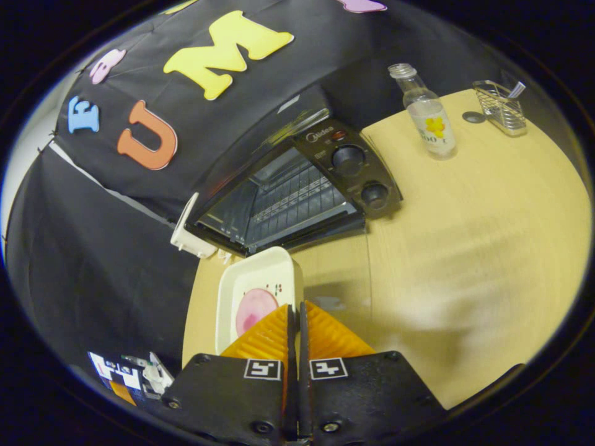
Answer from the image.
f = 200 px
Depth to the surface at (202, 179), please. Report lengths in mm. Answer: Approximately 636 millimeters.
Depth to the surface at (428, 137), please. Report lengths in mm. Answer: Approximately 232 millimeters.
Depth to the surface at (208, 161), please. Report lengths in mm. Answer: Approximately 591 millimeters.
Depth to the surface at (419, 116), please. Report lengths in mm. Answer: Approximately 204 millimeters.
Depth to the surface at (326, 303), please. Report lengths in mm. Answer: Approximately 278 millimeters.
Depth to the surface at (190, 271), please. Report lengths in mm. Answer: Approximately 996 millimeters.
